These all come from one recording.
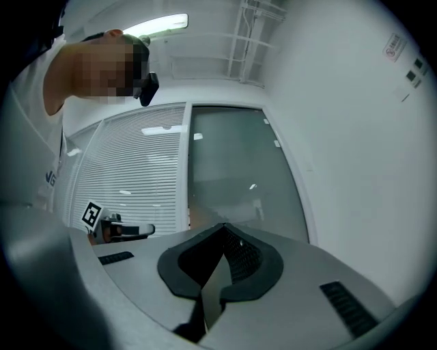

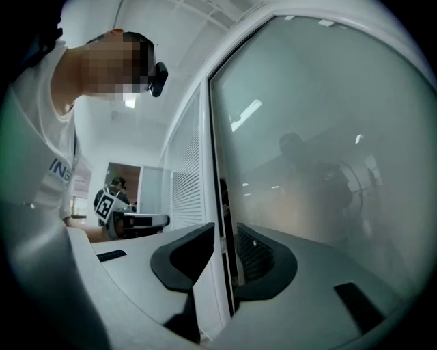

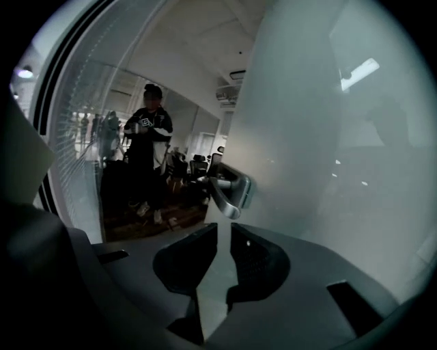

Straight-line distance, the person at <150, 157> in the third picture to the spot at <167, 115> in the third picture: 42 centimetres.
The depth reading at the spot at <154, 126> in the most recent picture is 75 centimetres.
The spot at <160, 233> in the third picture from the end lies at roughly 43 centimetres from the camera.
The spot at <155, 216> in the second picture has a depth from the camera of 21 centimetres.
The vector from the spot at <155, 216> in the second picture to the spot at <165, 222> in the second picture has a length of 3 centimetres.
